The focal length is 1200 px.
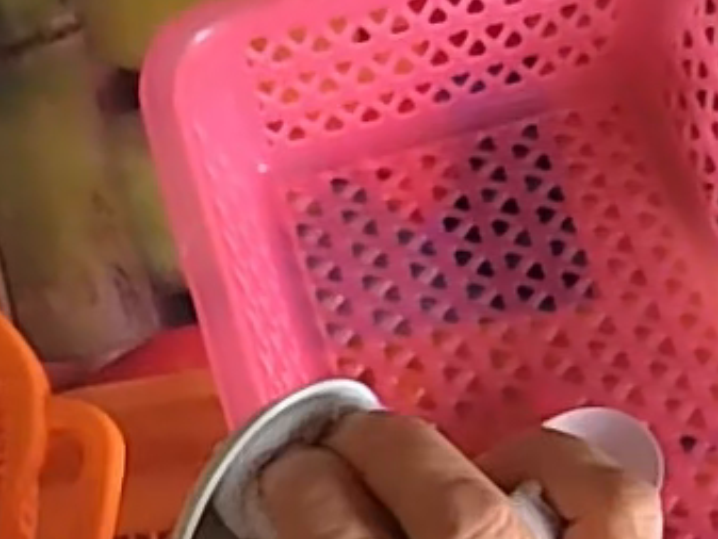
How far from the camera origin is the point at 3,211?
482mm

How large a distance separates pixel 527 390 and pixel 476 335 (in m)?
0.029

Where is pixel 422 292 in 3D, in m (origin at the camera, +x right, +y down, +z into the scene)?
(0.025, 0.009, 0.456)

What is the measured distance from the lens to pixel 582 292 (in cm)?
45.2

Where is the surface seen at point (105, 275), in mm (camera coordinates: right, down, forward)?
(-96, 3, 467)

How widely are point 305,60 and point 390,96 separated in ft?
0.135

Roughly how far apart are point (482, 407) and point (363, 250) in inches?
3.08

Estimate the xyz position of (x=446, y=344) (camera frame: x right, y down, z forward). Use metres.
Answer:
(0.033, 0.028, 0.447)

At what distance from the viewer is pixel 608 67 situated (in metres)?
0.477

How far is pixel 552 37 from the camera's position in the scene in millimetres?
466

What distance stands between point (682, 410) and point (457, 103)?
0.149 metres

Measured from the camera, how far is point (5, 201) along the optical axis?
1.588ft

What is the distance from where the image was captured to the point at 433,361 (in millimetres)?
444

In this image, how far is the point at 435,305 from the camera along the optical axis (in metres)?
0.454

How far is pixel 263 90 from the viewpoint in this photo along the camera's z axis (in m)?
0.448

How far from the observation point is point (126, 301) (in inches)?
18.22
